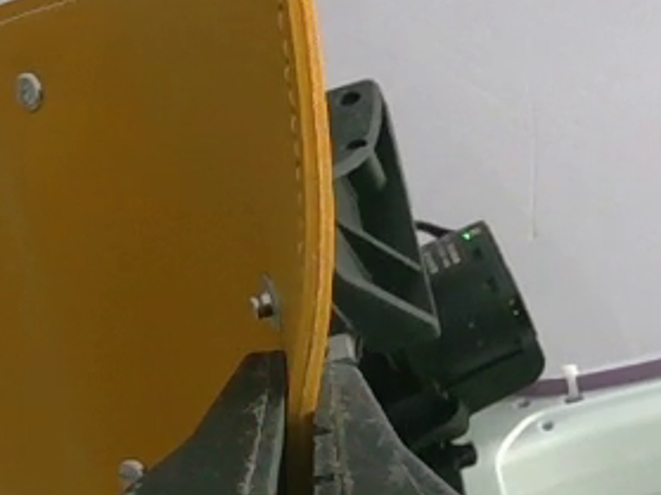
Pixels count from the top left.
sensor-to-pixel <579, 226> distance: 32 in
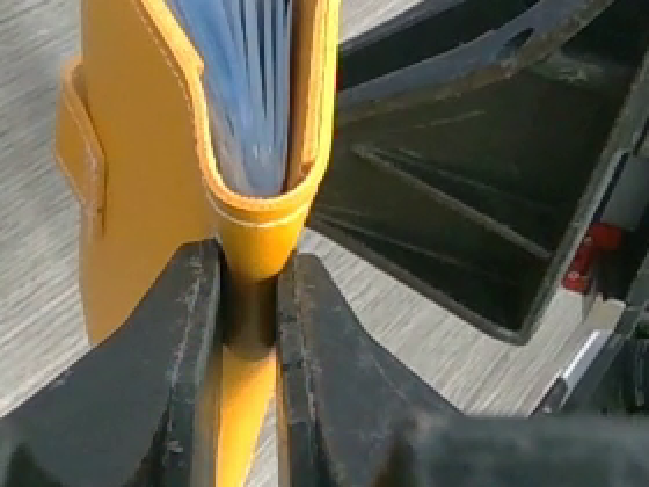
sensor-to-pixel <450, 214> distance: 9 in
